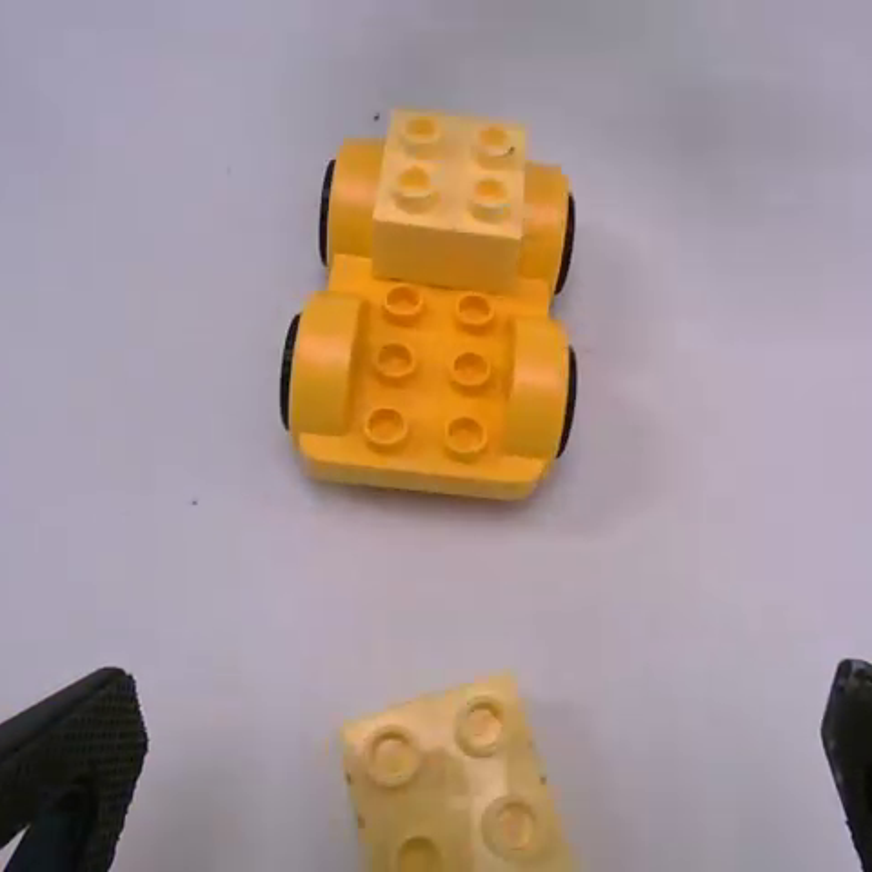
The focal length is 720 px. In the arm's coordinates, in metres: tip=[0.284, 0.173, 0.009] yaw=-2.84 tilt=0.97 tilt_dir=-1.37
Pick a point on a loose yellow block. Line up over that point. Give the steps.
Loose yellow block: pixel (453, 783)
Going straight down, the gripper lands at: (458, 734)
Error right in the image ≈ -0.001 m
Error up in the image ≈ -0.007 m
Image right, in the arm's axes = (cos(yaw), sin(yaw)) = (cos(-2.84), sin(-2.84)) = (-0.955, -0.297)
Image up, in the arm's axes = (-sin(yaw), cos(yaw)) = (0.297, -0.955)
Move = error right × image right + error up × image up = -0.001 × (-0.955, -0.297) + (-0.007) × (0.297, -0.955) = (-0.001, 0.007) m
New position = tip + move = (0.284, 0.173) + (-0.001, 0.007) = (0.283, 0.180) m
Length of the move = √((-0.001)² + 0.007²) = 0.007 m
Lined up before the move (within 0.02 m)? 0.007 < 0.02, so yes
